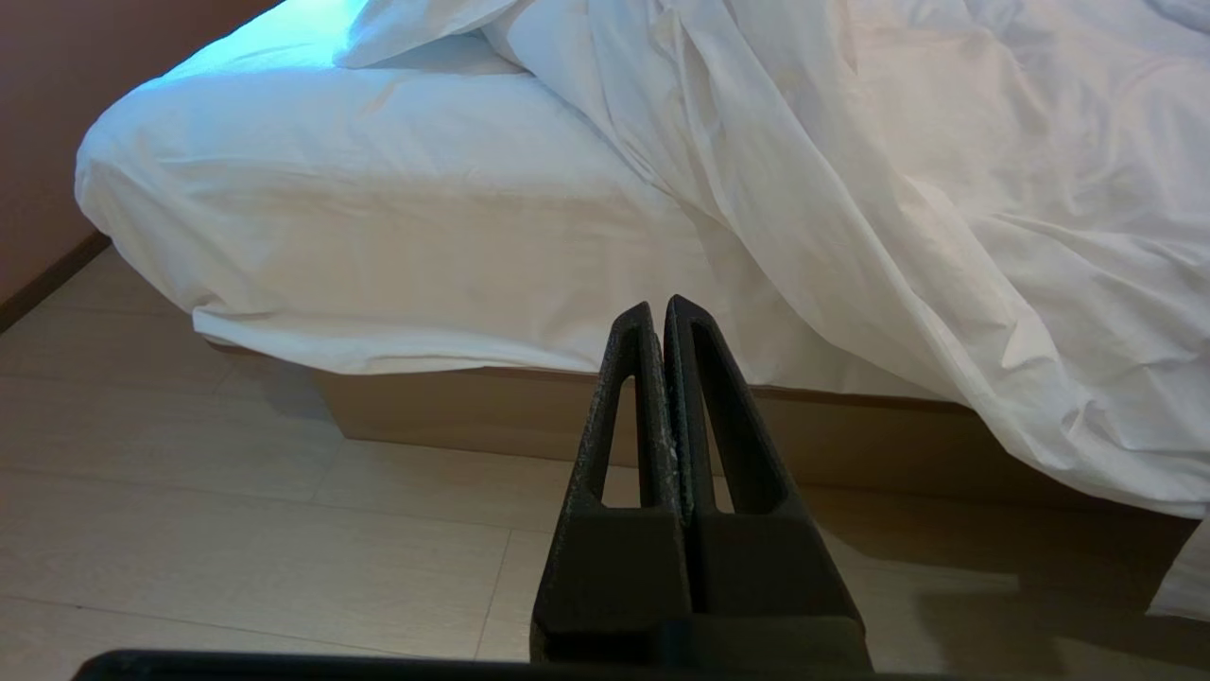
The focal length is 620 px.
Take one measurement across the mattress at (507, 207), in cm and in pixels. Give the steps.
True size ≈ 35.5 cm
Edge pixels: (501, 365), (513, 65)
Size in pixels = √((513 - 501)² + (365 - 65)²) = 300 px
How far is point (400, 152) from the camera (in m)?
0.643
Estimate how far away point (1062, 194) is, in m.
0.518
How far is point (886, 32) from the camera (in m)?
0.657
